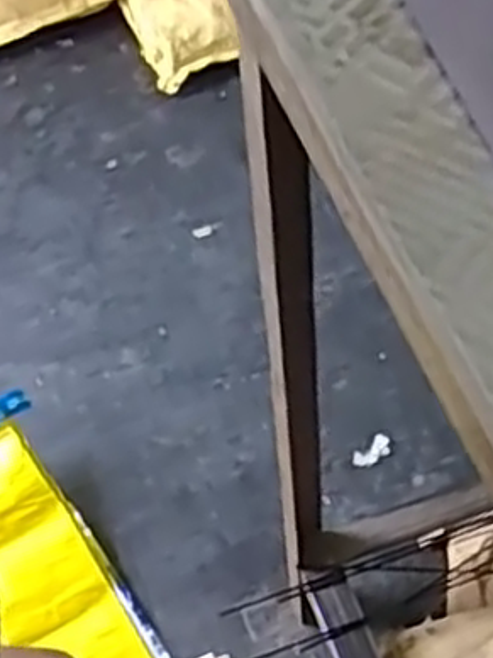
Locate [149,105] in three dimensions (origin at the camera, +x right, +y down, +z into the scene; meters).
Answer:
(-0.139, -0.322, 1.639)

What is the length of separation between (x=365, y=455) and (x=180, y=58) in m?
0.682

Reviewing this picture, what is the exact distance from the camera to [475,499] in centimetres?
104.0

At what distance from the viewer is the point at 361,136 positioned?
38.0cm

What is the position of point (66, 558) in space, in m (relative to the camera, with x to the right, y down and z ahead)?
(-0.190, 0.243, 1.155)

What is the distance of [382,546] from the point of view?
40.09 inches

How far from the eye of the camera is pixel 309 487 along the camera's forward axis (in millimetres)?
928

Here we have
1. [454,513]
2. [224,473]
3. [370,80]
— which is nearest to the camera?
[370,80]

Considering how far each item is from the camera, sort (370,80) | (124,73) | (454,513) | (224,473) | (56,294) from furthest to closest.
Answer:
(124,73), (56,294), (224,473), (454,513), (370,80)

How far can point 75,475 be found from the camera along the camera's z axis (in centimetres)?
126.0

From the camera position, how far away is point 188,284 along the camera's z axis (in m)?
1.377

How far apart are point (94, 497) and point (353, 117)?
0.917m

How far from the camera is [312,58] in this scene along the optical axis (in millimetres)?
407

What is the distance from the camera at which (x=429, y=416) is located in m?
1.258

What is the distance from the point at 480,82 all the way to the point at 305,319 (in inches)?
14.47

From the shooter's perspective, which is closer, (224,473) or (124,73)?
(224,473)

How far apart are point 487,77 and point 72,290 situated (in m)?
1.090

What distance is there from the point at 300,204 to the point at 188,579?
61.5 centimetres

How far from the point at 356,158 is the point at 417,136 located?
2.4 cm

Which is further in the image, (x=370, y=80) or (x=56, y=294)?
(x=56, y=294)

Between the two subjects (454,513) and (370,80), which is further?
(454,513)

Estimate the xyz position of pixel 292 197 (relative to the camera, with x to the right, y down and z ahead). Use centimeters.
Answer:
(2.7, -7.6, 64.7)

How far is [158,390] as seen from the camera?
1.308m
